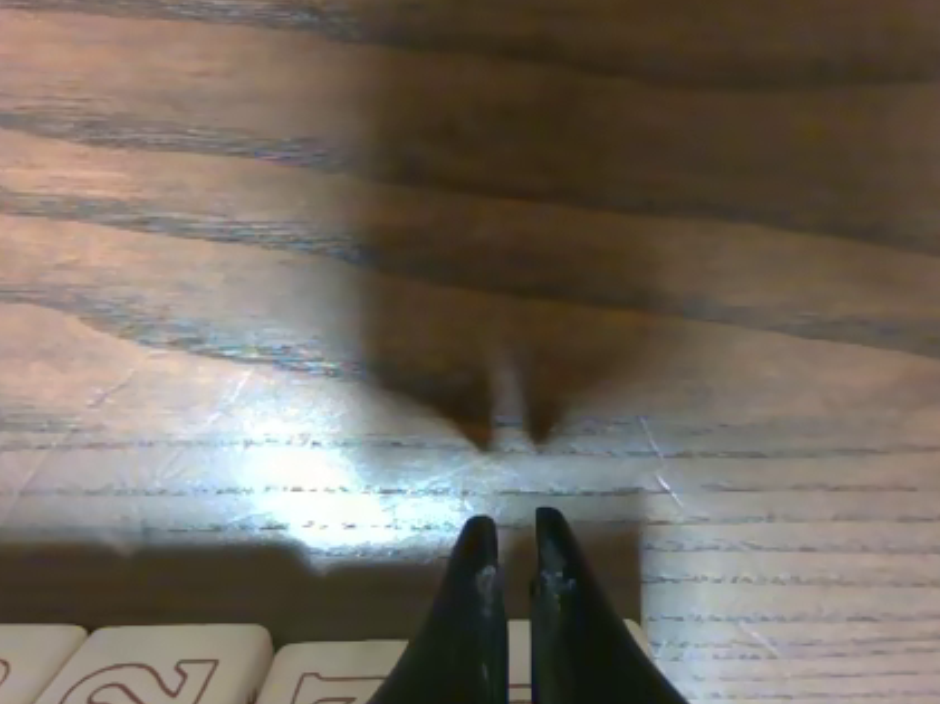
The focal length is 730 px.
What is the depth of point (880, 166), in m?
0.100
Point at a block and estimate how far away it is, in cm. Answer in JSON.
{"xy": [170, 671], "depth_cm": 10.7}
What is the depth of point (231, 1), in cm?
9.6
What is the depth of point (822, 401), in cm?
10.8
